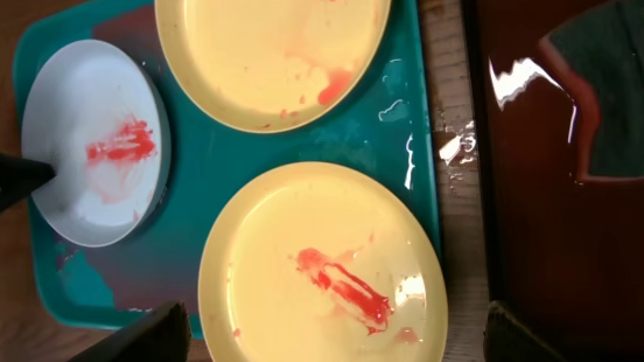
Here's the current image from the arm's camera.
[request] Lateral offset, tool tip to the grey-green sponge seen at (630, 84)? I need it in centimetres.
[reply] Relative to the jaws, the side-to-side position of the grey-green sponge seen at (630, 84) is 16.1 centimetres to the right.
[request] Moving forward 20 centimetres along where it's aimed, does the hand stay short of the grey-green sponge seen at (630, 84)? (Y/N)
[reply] N
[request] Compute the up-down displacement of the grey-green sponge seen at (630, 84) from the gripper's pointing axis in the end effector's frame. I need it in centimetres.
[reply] Measured in the wrist cam image, the grey-green sponge seen at (630, 84)'s vertical distance from the end effector's aim line is 3.4 centimetres up.
